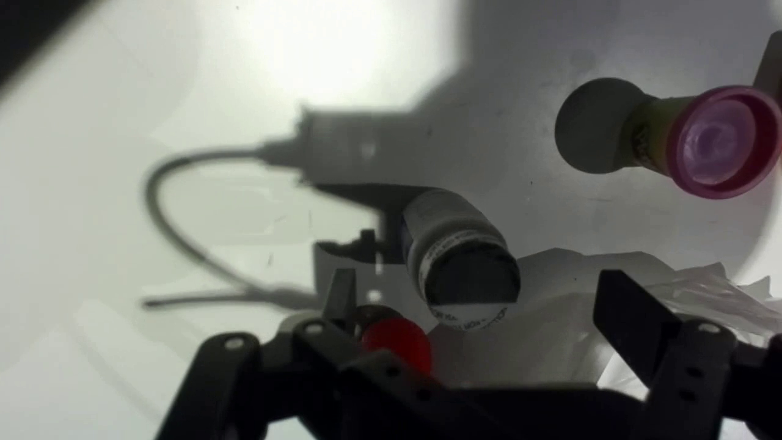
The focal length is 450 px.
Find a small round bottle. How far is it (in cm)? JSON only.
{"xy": [462, 269], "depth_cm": 18.1}
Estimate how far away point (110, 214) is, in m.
0.250
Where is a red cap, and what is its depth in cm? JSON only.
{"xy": [394, 335], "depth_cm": 24.7}
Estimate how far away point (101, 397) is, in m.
0.283
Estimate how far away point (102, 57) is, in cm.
22.7
